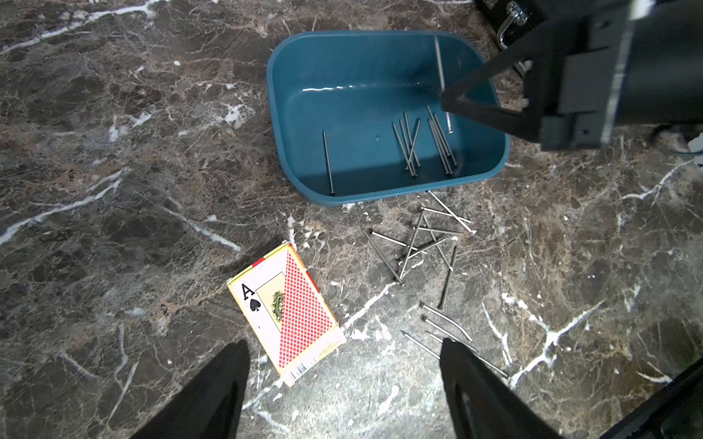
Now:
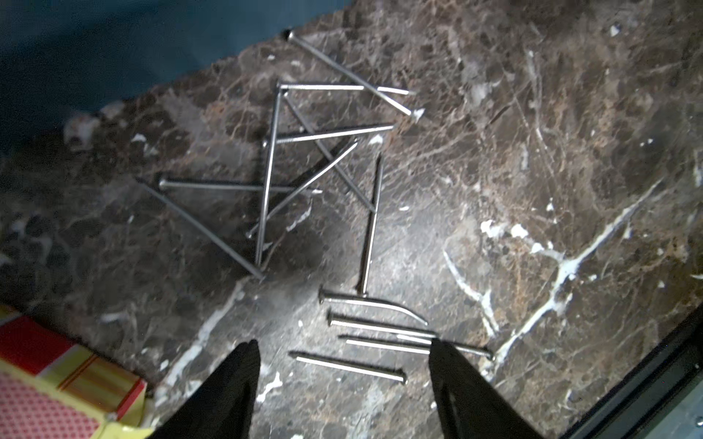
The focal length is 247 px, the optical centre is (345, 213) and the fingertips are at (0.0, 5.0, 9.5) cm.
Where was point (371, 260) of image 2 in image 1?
[446, 295]
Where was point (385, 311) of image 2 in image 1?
[450, 325]
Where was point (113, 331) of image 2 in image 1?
[332, 290]
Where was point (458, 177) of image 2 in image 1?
[491, 266]
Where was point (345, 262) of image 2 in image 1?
[434, 292]
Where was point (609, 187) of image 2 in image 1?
[572, 295]
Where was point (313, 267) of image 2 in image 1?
[419, 289]
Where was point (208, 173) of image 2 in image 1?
[386, 233]
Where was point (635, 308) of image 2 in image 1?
[600, 382]
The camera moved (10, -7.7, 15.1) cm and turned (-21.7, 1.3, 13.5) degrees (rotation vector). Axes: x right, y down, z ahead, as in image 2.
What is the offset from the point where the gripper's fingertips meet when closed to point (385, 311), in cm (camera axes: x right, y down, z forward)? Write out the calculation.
In image 1: (450, 325)
Lens distortion: small
Without the rotation = (450, 325) rotated by (21.7, -1.3, -13.5) degrees = (447, 201)
Shift in y = 201 - 311 = -110 px
Pixels from centre = 201 - 213 = -12 px
Depth = (focal length · move down - pixels from centre · move ahead) / shift = (247 · (-7.7) - (-12) · 15.1) / (-110) = (-1901.9 - (-181.2)) / (-110) = -1720.7 / (-110) = 15.6 cm
Right of the camera ≈ 2.5 cm
Down from the camera ≈ 5.8 cm
From the fingertips = (right, down, depth) - fingertips = (2.5, 5.8, 15.6) - (0.0, 5.0, 9.5) = (2.5, 0.8, 6.1) cm
If I closed now, would that point be between the fingertips? no
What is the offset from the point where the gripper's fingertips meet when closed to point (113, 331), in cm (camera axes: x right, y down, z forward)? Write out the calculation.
In image 1: (332, 290)
Lens distortion: small
Without the rotation = (332, 290) rotated by (21.7, -1.3, -13.5) degrees = (334, 196)
Shift in x = 334 - 113 = 221 px
Pixels from centre = 334 - 345 = -11 px
Depth = (focal length · move right - pixels from centre · move ahead) / shift = (247 · 10 - (-11) · 15.1) / 221 = (2470 - (-166.1)) / 221 = 2636.1 / 221 = 11.9 cm
Right of the camera ≈ -11.2 cm
Down from the camera ≈ 5.4 cm
From the fingertips = (right, down, depth) - fingertips = (-11.2, 5.4, 11.9) - (0.0, 5.0, 9.5) = (-11.2, 0.4, 2.4) cm
If I closed now, would that point be between the fingertips? no
